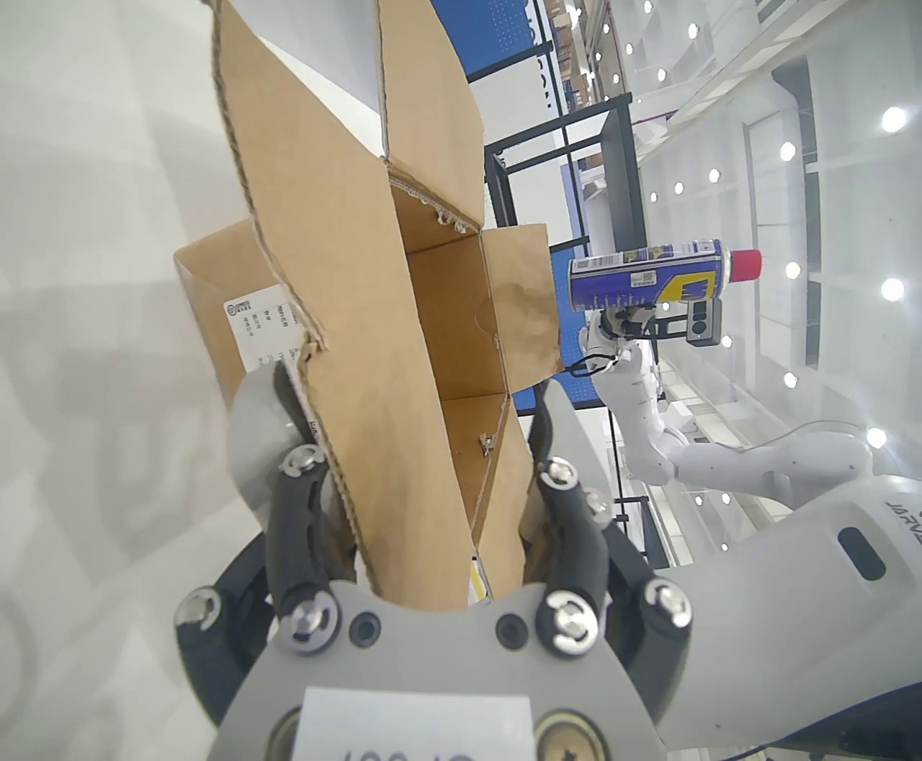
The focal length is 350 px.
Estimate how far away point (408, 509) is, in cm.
12.4
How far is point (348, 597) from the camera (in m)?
0.06
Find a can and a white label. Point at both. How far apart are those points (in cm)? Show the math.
Can: pixel (696, 270), depth ≈ 35.4 cm
White label: pixel (343, 725), depth ≈ 4.7 cm
Offset in the image plane ≈ 33.3 cm
Depth offset = 35.4 - 4.7 = 30.7 cm
Total distance = √(offset in the image plane² + depth offset²) = √(33.3² + 30.7²) = 45.3 cm
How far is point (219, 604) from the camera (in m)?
0.07
